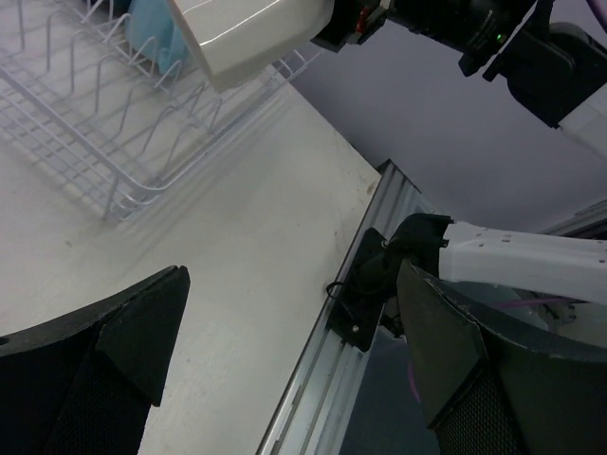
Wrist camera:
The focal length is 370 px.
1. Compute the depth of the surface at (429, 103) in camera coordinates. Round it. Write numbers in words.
Sixty-five centimetres
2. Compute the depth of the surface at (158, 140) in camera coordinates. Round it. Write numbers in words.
Forty-five centimetres
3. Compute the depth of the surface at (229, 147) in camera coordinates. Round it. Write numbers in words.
Fifty-one centimetres
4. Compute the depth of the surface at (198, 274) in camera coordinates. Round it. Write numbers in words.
Forty-one centimetres
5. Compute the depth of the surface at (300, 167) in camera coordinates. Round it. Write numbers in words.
Fifty-nine centimetres
